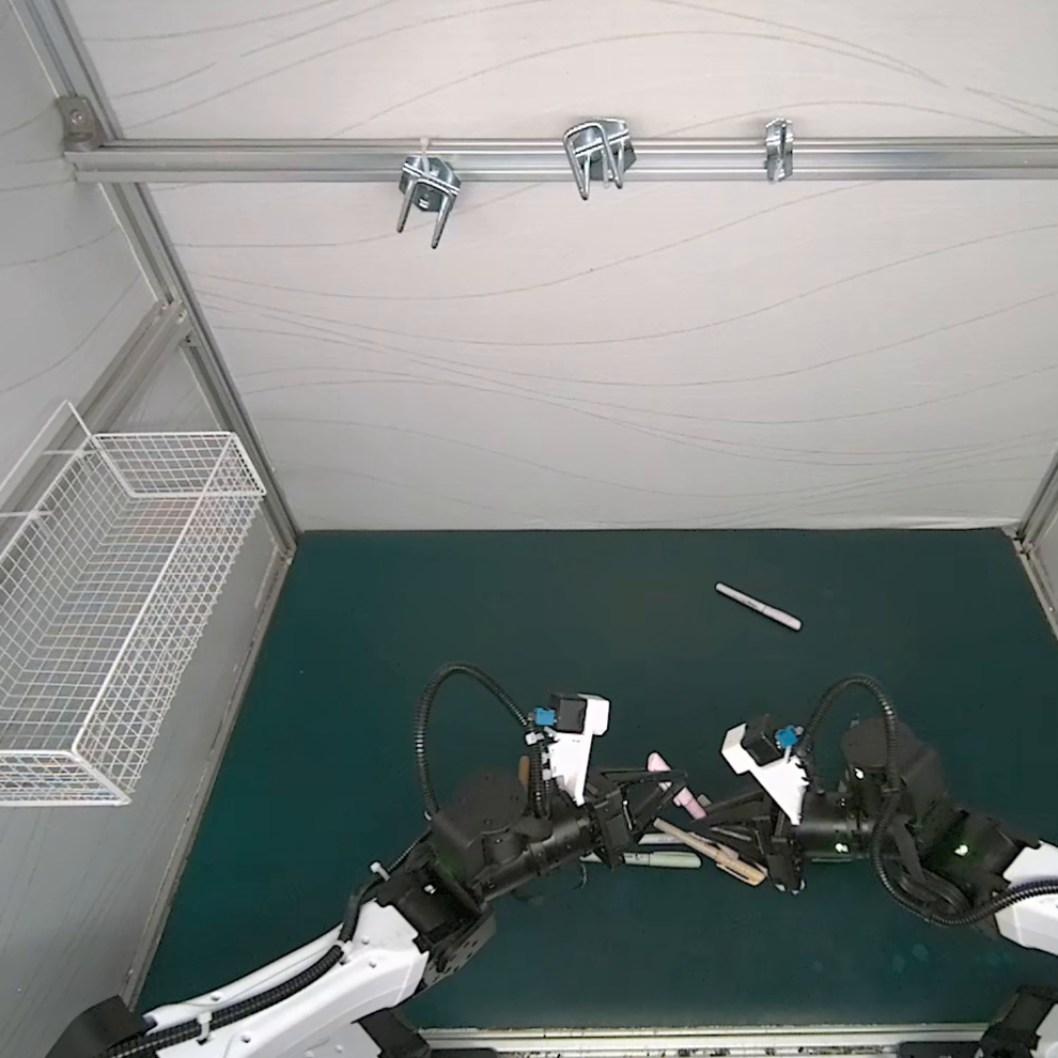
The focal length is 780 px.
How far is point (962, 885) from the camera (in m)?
0.583
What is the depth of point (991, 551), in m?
1.244
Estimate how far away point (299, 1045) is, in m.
0.504
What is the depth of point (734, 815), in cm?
70.8
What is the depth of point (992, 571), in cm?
122.0
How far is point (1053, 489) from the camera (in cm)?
119.3
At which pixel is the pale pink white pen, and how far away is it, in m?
(761, 605), 1.150 m
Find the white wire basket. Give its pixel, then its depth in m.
(57, 626), 0.713 m
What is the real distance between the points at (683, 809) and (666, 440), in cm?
59.6
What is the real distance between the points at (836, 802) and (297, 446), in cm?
90.6
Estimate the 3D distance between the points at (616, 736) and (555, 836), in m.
0.098
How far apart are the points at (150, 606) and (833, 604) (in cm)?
86.7
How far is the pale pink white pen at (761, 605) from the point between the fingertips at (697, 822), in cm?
46.8
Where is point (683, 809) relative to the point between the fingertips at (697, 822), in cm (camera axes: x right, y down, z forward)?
-1.4, -1.6, -1.5
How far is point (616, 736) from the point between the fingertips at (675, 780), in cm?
9.1
